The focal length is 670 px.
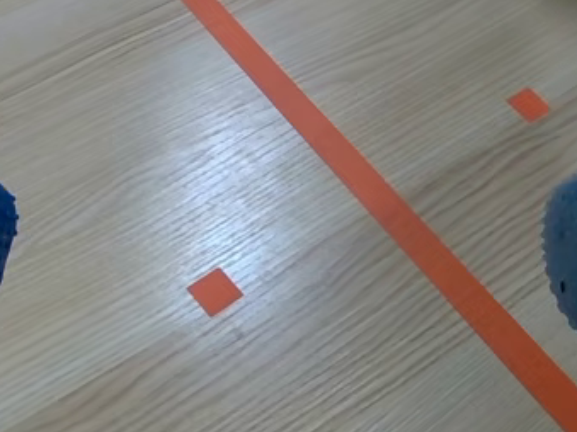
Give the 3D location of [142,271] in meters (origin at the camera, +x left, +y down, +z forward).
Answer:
(0.073, 0.027, 0.331)

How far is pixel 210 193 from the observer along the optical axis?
0.35 m

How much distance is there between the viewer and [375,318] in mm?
326

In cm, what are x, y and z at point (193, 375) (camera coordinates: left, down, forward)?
(4.4, 7.3, 30.8)

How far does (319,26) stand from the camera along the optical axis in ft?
1.36

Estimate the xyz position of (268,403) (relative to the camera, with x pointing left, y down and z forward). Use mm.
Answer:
(10, 84, 304)

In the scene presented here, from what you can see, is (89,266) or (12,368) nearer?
(12,368)

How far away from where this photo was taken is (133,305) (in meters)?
0.32

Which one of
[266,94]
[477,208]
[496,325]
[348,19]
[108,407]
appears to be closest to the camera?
[108,407]

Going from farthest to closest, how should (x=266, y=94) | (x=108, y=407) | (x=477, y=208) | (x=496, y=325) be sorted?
1. (x=266, y=94)
2. (x=477, y=208)
3. (x=496, y=325)
4. (x=108, y=407)

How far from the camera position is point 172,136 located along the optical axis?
1.212 ft

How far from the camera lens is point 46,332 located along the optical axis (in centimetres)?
31.2

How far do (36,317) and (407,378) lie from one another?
176 millimetres

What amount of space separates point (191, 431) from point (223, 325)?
50mm

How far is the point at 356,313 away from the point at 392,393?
0.131 feet

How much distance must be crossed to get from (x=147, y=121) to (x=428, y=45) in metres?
0.18

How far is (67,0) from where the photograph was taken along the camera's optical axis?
41.5cm

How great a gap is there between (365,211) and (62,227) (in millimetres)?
158

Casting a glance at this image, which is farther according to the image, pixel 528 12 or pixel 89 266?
pixel 528 12

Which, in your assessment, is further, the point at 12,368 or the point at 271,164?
the point at 271,164

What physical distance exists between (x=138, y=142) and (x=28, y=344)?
124 mm

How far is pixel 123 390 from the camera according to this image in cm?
30.3

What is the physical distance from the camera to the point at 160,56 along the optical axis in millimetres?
397
